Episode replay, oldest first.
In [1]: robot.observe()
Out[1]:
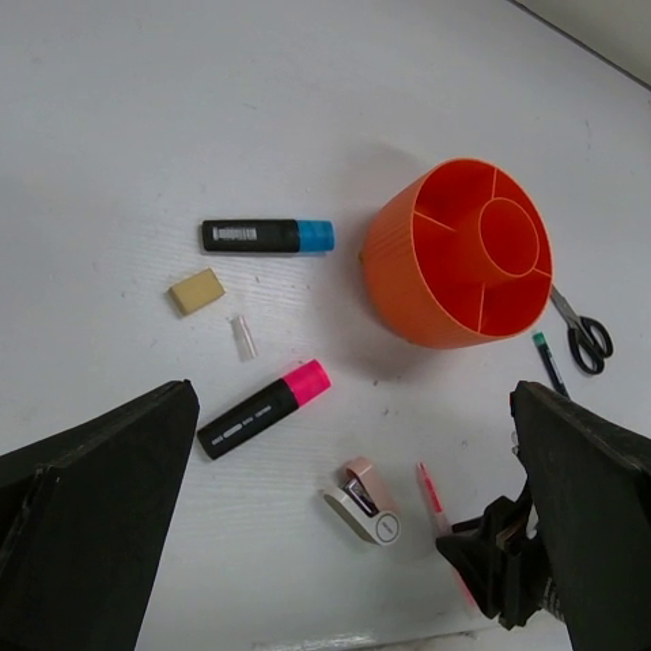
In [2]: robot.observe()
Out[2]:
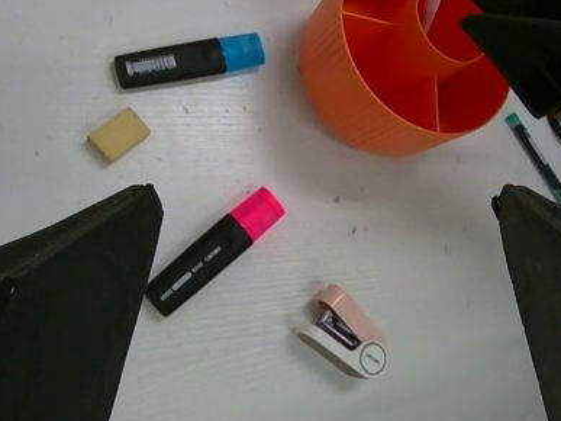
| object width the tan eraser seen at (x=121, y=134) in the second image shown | 0.024m |
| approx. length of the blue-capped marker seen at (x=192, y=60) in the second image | 0.106m |
